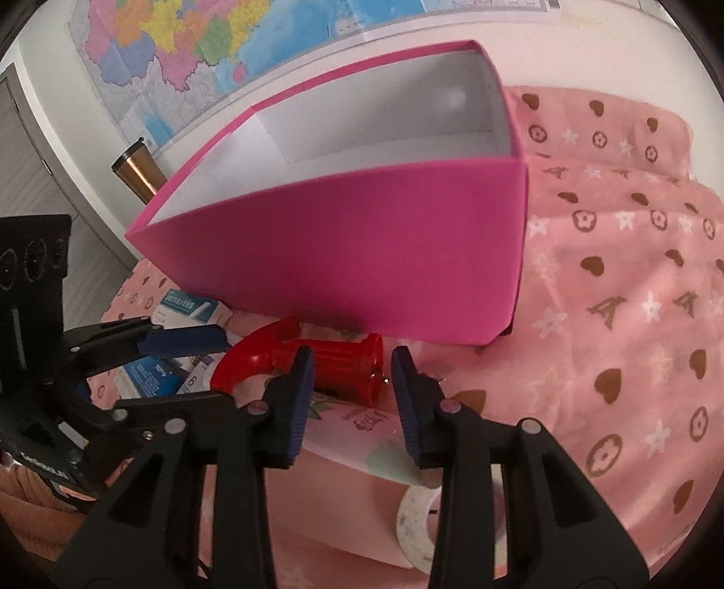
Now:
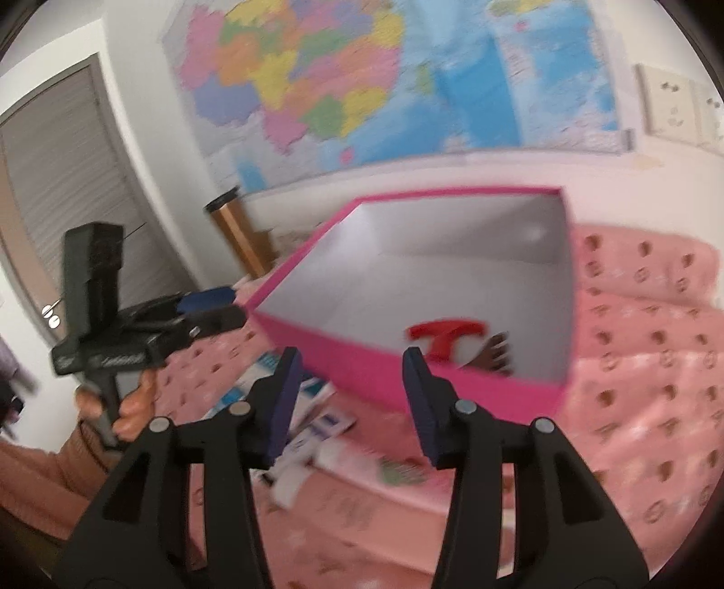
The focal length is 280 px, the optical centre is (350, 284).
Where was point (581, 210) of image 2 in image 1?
[509, 74]
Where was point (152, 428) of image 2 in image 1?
on the gripper
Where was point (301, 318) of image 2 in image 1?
hidden
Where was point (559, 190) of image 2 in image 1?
[473, 42]
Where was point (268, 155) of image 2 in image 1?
[169, 99]
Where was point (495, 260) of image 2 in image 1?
[415, 138]
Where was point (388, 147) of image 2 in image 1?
[278, 49]
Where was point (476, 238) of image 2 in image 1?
[387, 116]
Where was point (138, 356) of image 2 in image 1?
moved
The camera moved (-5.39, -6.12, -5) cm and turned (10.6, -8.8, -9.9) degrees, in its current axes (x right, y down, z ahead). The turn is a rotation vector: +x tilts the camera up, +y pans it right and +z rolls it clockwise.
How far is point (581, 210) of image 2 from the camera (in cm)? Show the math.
Match in image 1: (509, 74)
Lens distortion: too large to triangulate
Depth ≈ 24.7 cm
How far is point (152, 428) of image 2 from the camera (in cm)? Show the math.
Match in image 1: it moves with the camera, so can't triangulate
Depth ≈ 5.8 cm
